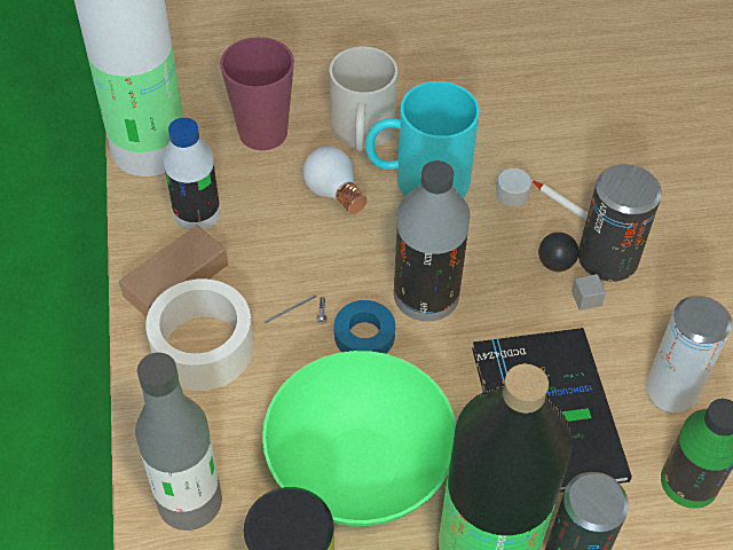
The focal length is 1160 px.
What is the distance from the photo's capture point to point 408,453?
110.3 cm

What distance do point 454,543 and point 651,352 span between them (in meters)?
0.349

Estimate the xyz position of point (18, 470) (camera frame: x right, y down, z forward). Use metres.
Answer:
(-0.538, 0.302, 1.799)

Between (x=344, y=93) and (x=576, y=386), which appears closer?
(x=576, y=386)

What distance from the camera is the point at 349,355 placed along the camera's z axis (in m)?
1.105

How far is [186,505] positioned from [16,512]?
0.840 meters

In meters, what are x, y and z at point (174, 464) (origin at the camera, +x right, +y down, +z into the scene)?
(-0.158, 0.156, 0.956)

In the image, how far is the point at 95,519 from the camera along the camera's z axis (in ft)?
5.746

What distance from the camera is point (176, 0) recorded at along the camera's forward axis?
4.899 feet

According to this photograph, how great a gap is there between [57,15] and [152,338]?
1.493 meters

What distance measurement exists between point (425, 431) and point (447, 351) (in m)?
0.110

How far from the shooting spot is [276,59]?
1303mm

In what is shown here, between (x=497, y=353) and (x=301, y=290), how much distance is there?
0.716 feet

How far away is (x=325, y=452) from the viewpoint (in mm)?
1105

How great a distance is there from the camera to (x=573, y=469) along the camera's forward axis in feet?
3.571

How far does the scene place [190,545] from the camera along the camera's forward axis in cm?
105.1

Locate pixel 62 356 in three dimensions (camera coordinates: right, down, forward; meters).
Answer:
(-0.503, 0.136, 1.923)

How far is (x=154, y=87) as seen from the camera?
1.215 metres

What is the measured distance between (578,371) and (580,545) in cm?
24.0

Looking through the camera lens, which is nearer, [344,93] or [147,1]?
[147,1]
